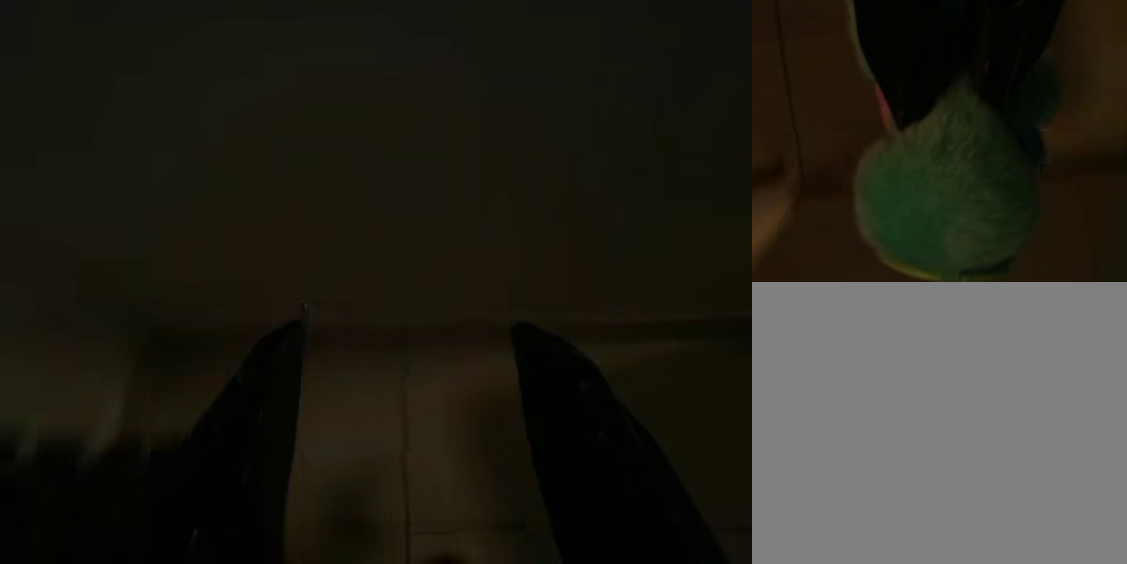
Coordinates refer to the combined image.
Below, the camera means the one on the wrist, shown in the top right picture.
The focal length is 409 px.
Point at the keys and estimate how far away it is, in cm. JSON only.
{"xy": [946, 192], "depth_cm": 8.7}
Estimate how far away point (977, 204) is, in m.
0.085
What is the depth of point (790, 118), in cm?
70.7
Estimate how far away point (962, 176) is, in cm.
8.4
